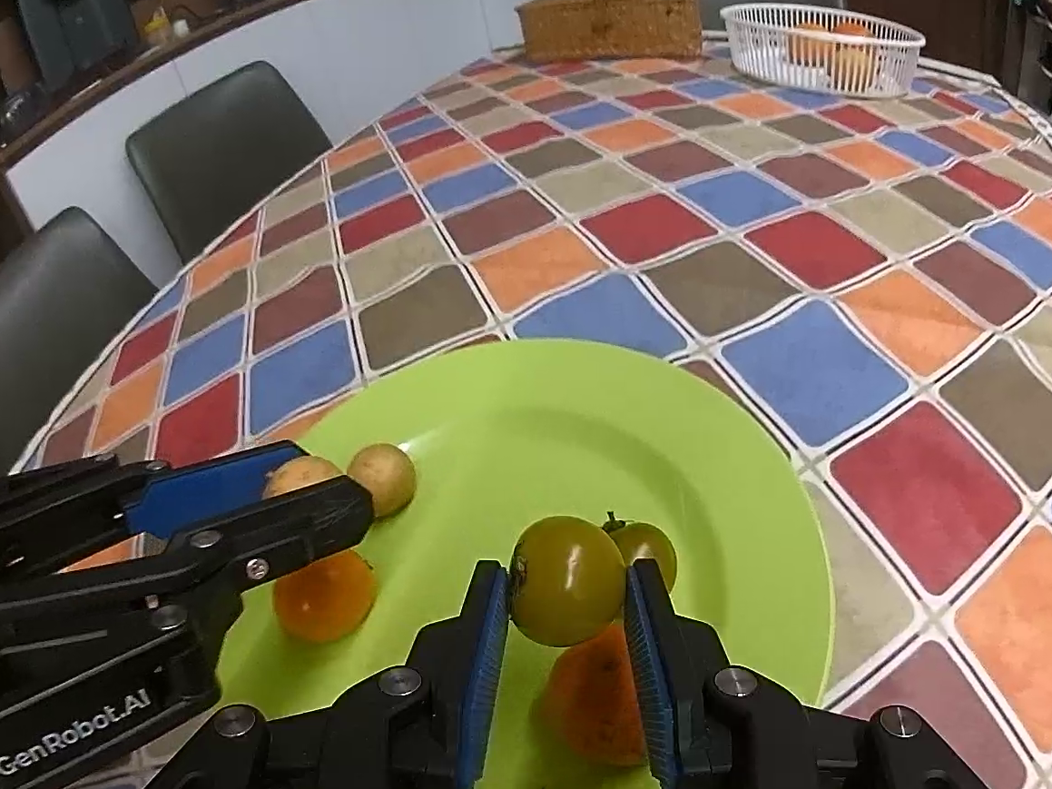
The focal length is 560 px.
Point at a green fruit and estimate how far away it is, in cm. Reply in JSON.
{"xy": [569, 576], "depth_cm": 11.0}
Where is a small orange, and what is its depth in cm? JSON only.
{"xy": [322, 600], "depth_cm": 16.6}
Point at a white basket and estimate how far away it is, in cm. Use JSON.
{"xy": [776, 43], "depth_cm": 47.8}
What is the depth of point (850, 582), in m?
0.169
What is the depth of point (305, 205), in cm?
47.2
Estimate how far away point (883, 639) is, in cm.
15.3
